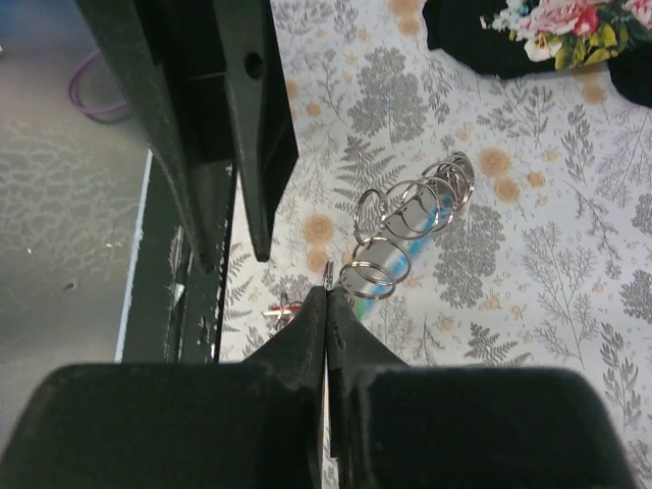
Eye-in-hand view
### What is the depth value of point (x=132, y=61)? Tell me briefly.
The depth of point (x=132, y=61) is 157mm.

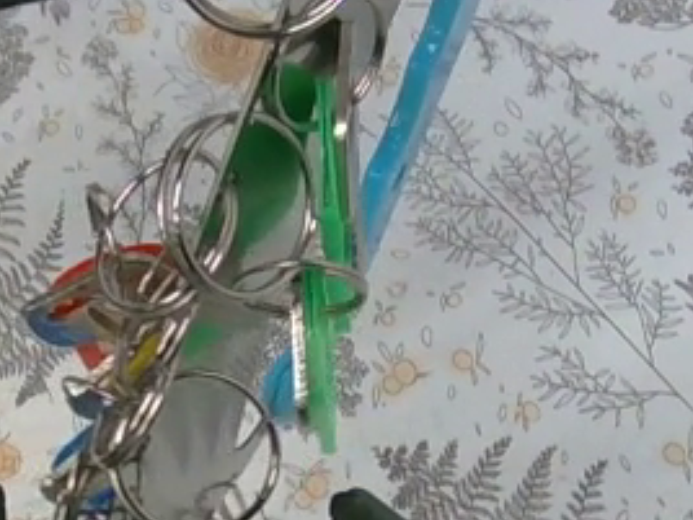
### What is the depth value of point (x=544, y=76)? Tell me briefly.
The depth of point (x=544, y=76) is 482mm.

